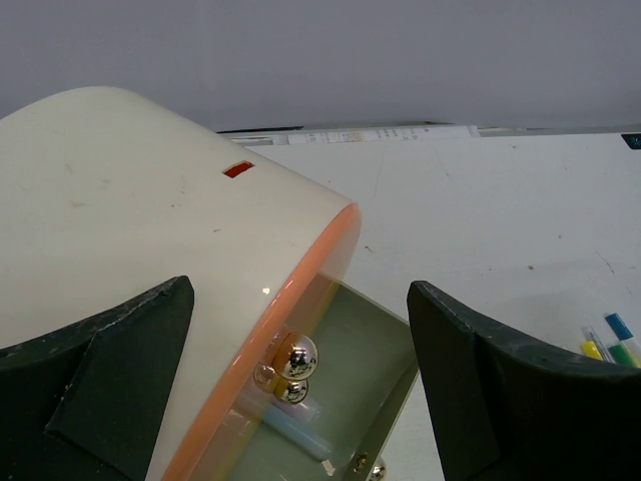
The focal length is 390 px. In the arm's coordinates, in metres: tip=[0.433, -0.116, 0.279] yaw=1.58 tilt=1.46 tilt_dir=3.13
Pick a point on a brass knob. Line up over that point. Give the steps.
Brass knob: pixel (290, 391)
Going straight down, the gripper lands at: (295, 300)
Error right in the picture ~ 0.009 m
Error up in the picture ~ -0.012 m
Picture right, in the arm's axes = (cos(yaw), sin(yaw)) = (cos(1.58), sin(1.58)) = (-0.009, 1.000)
Picture up, in the arm's axes = (-sin(yaw), cos(yaw)) = (-1.000, -0.009)
Move = error right * picture right + error up * picture up = 0.009 * (-0.009, 1.000) + (-0.012) * (-1.000, -0.009) = (0.012, 0.009) m
New position = tip + move = (0.433, -0.116) + (0.012, 0.009) = (0.445, -0.107) m
Length of the move = sqrt(0.012**2 + 0.009**2) = 0.015 m
Already lined up (within 0.02 m)? 0.015 < 0.02, so yes
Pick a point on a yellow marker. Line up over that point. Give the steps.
Yellow marker: pixel (588, 346)
Going straight down, the gripper lands at: (295, 300)
Error right in the picture ~ 0.351 m
Error up in the picture ~ 0.073 m (measured parallel to the ground, though from here the point appears below the landing spot)
Picture right, in the arm's axes = (cos(yaw), sin(yaw)) = (cos(1.58), sin(1.58)) = (-0.009, 1.000)
Picture up, in the arm's axes = (-sin(yaw), cos(yaw)) = (-1.000, -0.009)
Move = error right * picture right + error up * picture up = 0.351 * (-0.009, 1.000) + 0.073 * (-1.000, -0.009) = (-0.076, 0.350) m
New position = tip + move = (0.433, -0.116) + (-0.076, 0.350) = (0.357, 0.234) m
Length of the move = sqrt((-0.076)**2 + 0.350**2) = 0.358 m
Already lined up (within 0.02 m)? 0.358 >= 0.02, so no
